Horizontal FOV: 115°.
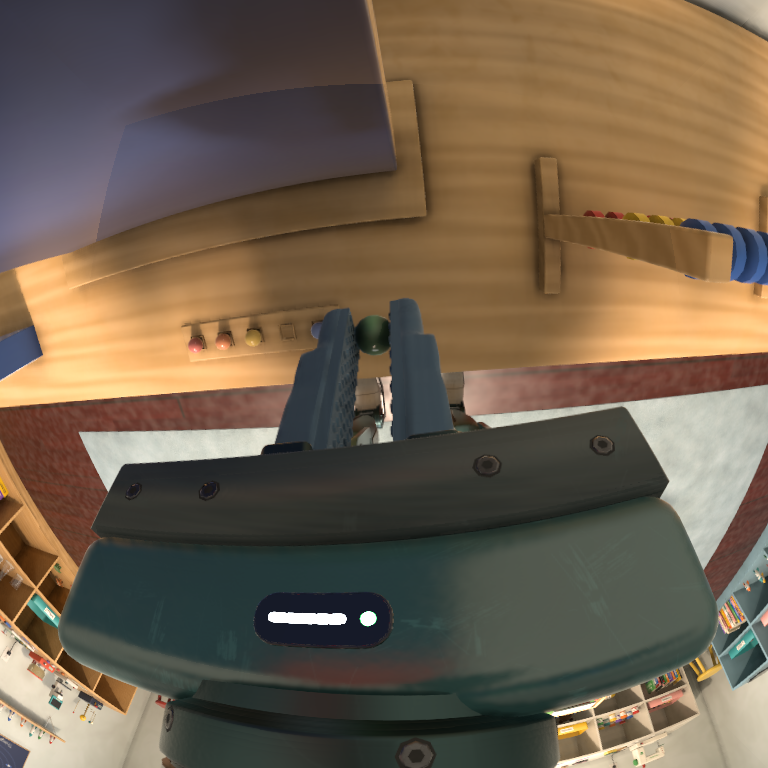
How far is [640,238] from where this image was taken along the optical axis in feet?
0.490

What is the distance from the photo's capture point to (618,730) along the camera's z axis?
2010 millimetres

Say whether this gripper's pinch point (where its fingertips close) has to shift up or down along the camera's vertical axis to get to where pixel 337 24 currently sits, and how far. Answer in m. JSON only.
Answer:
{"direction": "up", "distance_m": 0.040}

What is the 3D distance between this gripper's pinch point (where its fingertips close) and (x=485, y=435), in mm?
94

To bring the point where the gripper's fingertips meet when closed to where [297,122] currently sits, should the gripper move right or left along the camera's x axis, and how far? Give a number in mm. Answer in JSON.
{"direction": "left", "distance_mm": 26}

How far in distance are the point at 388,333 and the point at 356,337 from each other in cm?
1.2

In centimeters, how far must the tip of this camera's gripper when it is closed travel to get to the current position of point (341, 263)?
19.5

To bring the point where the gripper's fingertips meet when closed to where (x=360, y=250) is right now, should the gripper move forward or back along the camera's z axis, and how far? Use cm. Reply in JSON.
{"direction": "forward", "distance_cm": 16.8}

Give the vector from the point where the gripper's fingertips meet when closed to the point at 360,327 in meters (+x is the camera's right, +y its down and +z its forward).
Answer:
(-0.005, 0.002, -0.010)

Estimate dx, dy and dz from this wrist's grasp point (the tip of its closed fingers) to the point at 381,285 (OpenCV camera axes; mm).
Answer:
(2, -64, 180)

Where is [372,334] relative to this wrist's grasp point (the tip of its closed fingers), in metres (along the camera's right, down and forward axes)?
(0.000, 0.005, -0.012)

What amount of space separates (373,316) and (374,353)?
0.014m

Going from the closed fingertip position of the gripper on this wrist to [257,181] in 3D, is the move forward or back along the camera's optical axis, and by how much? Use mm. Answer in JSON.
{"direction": "forward", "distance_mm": 74}

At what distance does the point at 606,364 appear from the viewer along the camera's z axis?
1137 millimetres

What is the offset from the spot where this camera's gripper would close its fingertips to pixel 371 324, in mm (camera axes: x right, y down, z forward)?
(-1, 1, -11)

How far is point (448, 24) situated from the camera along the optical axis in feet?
0.732

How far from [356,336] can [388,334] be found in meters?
0.012

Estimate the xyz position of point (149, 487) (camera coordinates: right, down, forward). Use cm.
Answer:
(-4.9, 2.2, 6.8)

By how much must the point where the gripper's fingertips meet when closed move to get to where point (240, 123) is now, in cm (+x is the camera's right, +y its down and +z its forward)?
(-4.1, -5.9, -5.6)

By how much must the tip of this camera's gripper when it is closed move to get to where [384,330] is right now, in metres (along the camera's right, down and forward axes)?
(0.004, 0.004, -0.011)
